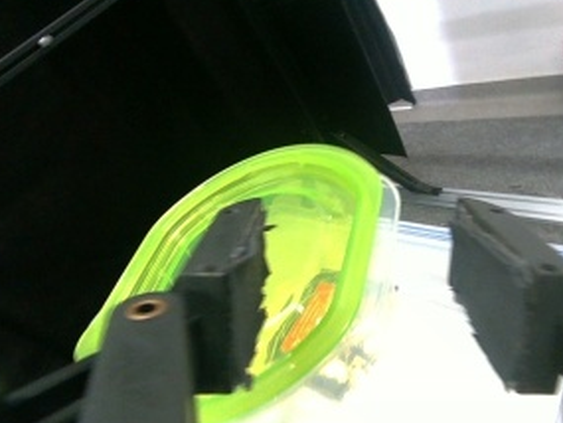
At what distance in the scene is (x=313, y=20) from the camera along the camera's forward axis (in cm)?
125.3

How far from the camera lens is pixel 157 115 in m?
1.249

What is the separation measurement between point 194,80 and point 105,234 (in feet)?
1.669

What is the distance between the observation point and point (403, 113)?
6.265 ft

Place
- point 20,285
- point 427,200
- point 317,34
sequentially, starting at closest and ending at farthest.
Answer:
point 20,285
point 317,34
point 427,200

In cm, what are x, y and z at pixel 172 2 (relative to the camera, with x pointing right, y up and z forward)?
(-29.4, 57.1, 119.8)

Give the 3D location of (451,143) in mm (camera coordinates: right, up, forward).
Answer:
(663, 266, 1615)

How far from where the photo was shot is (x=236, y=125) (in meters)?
1.394

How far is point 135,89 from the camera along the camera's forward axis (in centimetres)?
119.6

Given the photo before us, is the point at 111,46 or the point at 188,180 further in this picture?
the point at 188,180

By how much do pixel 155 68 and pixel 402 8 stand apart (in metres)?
0.971

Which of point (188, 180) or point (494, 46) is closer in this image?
point (188, 180)

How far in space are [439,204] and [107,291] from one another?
1053mm

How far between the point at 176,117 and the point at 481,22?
1.098 meters

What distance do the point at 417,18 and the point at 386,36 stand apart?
15.4cm

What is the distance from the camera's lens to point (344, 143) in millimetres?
1546

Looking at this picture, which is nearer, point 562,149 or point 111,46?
point 111,46

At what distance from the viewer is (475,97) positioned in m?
1.663

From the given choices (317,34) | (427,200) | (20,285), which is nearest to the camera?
(20,285)

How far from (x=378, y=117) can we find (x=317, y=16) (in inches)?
14.70

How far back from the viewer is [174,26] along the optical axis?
1231 millimetres

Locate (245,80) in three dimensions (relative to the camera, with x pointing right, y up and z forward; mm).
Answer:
(-110, 420, 1384)

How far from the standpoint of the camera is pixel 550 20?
1.305 meters
